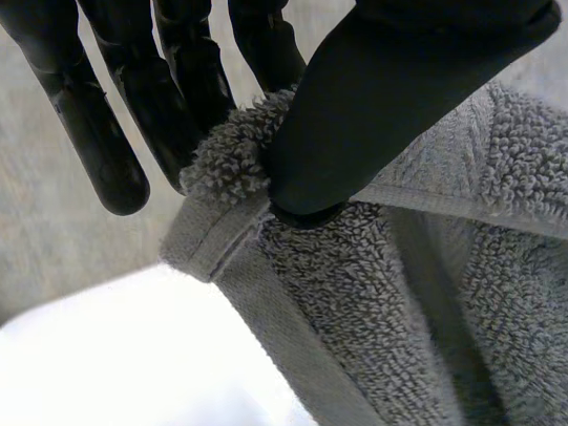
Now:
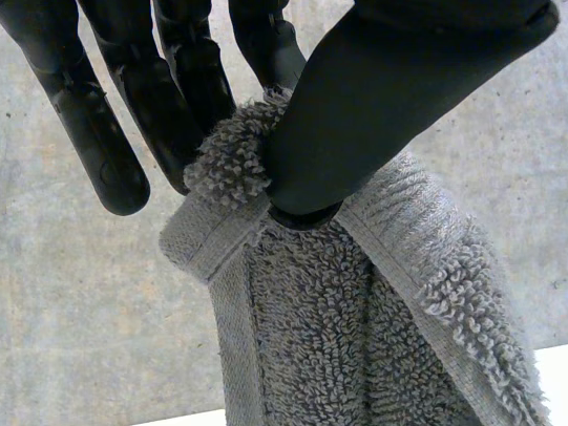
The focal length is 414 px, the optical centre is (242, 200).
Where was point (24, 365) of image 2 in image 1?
[39, 233]
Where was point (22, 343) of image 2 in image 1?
[30, 212]
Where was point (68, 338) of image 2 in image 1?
[72, 202]
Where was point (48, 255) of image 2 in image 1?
[30, 128]
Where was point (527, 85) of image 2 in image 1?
out of view
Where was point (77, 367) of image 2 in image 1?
[87, 227]
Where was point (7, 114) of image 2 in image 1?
out of view
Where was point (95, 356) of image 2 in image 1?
[101, 214]
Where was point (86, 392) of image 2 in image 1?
[102, 246]
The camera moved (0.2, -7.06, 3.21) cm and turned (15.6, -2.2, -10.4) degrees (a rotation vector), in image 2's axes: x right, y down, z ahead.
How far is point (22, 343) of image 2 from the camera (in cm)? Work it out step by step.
In image 1: (30, 212)
Lens distortion: small
With the camera's turn undone = (30, 212) rotated by (-15.6, 2.2, 10.4) degrees = (34, 288)
Disparity in y = 288 - 343 = -55 px
Pixels from centre = 288 - 200 = 88 px
Depth = (focal length * move down - pixels from centre * move ahead) / disparity = (414 * (-7.06) - 88 * 3.21) / (-55) = (-2922.84 - 282.48) / (-55) = -3205.32 / (-55) = 58.3 cm
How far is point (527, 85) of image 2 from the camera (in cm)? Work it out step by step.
In image 1: out of view, so can't triangulate
Estimated depth ~ 71.3 cm
